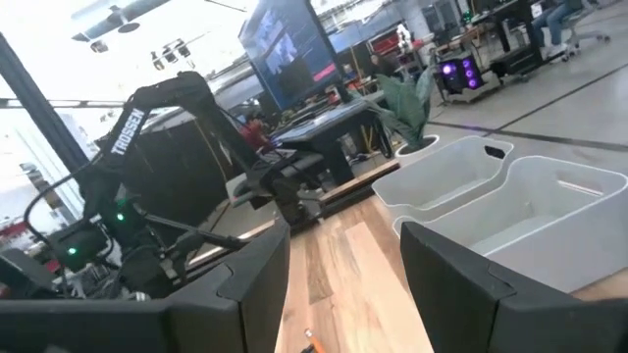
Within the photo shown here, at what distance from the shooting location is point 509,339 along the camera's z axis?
0.055 m

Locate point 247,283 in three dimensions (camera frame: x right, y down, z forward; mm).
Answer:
(-14, 22, 65)

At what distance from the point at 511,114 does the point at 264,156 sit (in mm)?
3392

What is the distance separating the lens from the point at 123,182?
569mm

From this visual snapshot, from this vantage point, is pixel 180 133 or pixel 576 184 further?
pixel 180 133

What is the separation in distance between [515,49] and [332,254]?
4860 mm

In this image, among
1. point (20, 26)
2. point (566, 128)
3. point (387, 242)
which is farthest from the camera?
point (20, 26)

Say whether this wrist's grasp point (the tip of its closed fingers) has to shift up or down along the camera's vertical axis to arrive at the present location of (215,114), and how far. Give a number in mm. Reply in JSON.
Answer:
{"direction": "up", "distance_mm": 149}

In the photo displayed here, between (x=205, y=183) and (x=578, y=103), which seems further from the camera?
(x=205, y=183)

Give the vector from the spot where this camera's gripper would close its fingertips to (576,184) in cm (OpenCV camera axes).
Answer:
(27.1, -1.1, 23.0)

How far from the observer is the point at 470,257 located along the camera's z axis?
0.076 meters

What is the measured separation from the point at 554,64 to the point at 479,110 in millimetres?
1333

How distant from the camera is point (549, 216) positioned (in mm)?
389

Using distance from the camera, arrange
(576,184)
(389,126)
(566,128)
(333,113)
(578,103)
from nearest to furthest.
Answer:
(576,184) < (389,126) < (333,113) < (566,128) < (578,103)

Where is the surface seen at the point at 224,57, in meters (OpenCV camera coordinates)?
(-1.194, -1.596, 4.196)

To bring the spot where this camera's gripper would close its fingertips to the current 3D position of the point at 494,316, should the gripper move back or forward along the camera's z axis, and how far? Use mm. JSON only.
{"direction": "back", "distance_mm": 50}

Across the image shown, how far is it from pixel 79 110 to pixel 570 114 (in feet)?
16.684

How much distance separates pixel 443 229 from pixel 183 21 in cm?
454.7

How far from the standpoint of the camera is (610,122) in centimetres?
229.9

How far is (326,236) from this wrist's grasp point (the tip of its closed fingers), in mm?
553

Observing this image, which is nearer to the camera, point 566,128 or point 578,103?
point 566,128

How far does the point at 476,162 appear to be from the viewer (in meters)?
0.547

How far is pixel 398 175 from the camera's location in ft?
1.825

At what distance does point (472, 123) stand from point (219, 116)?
3.618 m

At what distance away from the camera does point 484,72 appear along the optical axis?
4495 millimetres

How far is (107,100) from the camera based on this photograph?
3.918 m

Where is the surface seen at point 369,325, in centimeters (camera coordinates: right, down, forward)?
(6.5, 17.5, 37.7)
